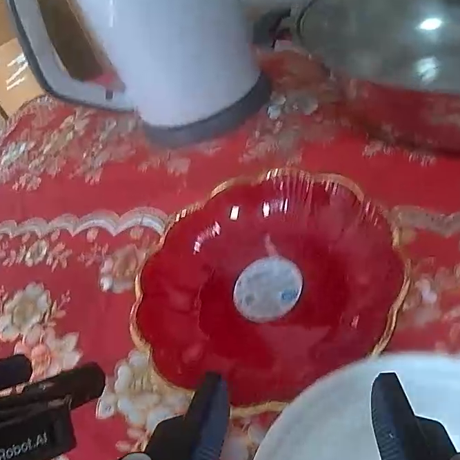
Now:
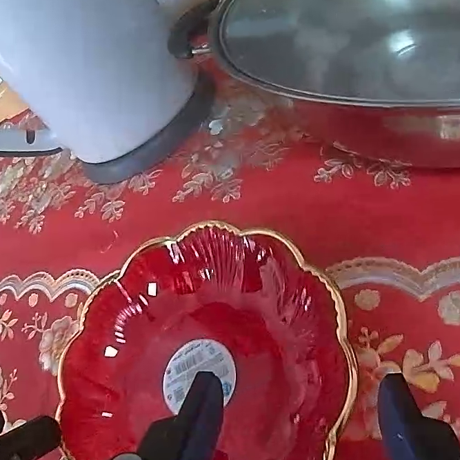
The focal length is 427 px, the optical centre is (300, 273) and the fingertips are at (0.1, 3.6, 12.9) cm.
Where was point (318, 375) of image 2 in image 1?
[373, 282]
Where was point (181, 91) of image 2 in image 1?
[248, 77]
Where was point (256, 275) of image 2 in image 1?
[324, 210]
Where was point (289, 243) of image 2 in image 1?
[353, 185]
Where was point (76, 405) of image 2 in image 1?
[151, 308]
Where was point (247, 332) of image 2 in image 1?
[312, 252]
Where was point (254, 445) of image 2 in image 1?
[317, 336]
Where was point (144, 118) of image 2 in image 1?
[215, 95]
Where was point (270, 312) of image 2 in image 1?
[334, 238]
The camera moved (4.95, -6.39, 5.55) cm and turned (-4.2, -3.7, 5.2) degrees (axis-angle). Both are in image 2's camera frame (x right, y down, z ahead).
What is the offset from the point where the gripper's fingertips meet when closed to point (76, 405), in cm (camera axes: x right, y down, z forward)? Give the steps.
In image 1: (151, 308)
Lens distortion: too large to triangulate
Estimated depth ≈ 20.1 cm
Right of the camera ≈ -12.2 cm
Down from the camera ≈ 7.2 cm
Offset = (right, down, depth) - fingertips = (-12.2, 7.2, 20.1) - (0.1, 3.6, 12.9) = (-12.3, 3.6, 7.2) cm
Between the fingers? no
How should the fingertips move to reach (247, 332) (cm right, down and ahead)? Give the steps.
In image 1: (312, 252)
Lens distortion: small
Without the rotation = (312, 252) rotated by (4.2, 3.7, -5.2) degrees = (336, 218)
Shift in y = 218 - 332 = -114 px
Pixels from centre = 218 - 273 = -55 px
Depth = (focal length · move down - pixels from centre · move ahead) / shift = (427 · (-6.39) - (-55) · 5.55) / (-114) = (-2728.53 - (-305.25)) / (-114) = -2423.28 / (-114) = 21.3 cm
Right of the camera = (x - centre x) · depth / focal length = (247 - 300) · 21.3 / 427 = -2.6 cm
Down from the camera = (y - centre y) · depth / focal length = (332 - 273) · 21.3 / 427 = 2.9 cm
Offset = (right, down, depth) - fingertips = (-2.6, 2.9, 21.3) - (0.1, 3.6, 12.9) = (-2.7, -0.7, 8.4) cm
Between the fingers? no
